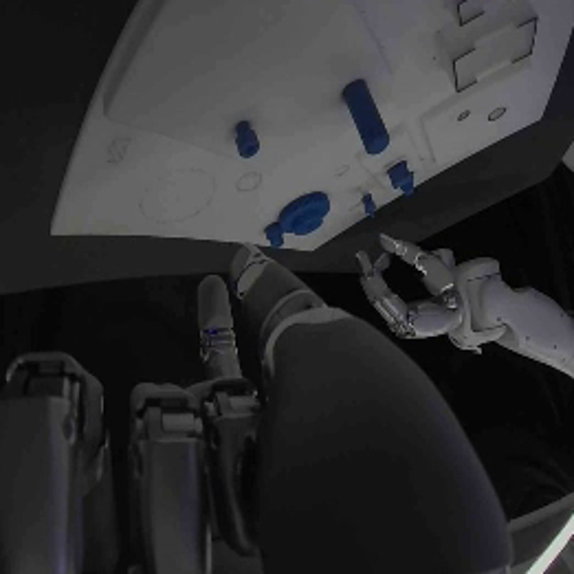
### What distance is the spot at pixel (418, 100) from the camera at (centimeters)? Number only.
22.5

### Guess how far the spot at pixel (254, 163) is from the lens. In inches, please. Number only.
9.1

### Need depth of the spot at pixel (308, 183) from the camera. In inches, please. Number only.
11.6

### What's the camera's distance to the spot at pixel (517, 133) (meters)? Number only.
0.326

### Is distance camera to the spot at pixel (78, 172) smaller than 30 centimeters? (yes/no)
Yes.

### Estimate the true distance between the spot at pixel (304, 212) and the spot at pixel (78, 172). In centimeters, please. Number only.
22.4

